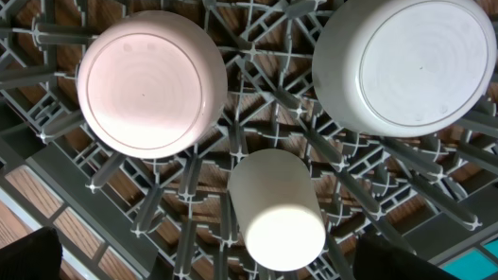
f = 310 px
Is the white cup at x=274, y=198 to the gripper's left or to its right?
right
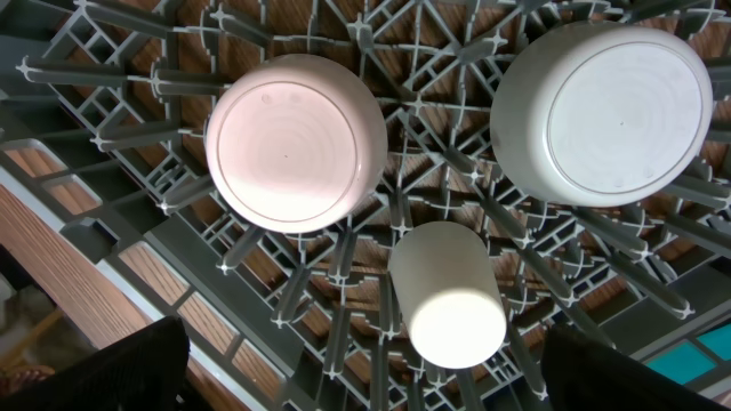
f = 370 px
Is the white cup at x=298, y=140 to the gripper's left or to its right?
left
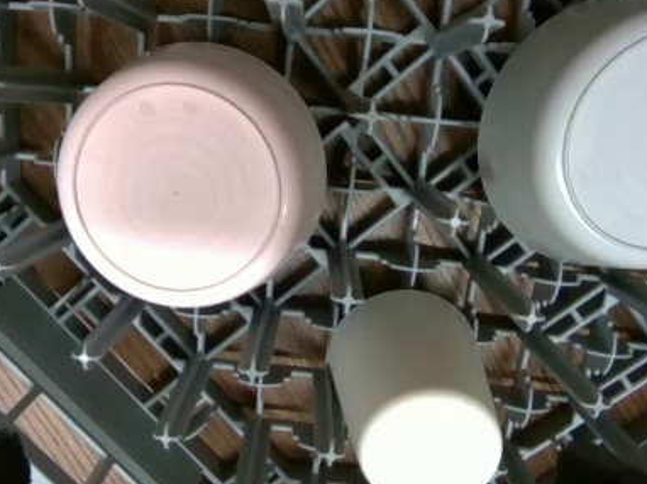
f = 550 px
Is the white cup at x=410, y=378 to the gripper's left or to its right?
right
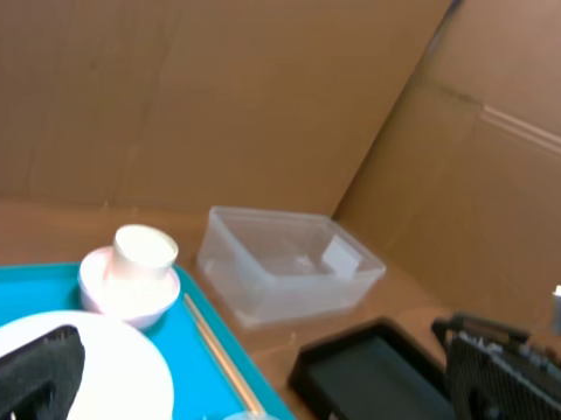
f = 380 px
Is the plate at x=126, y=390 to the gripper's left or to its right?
left
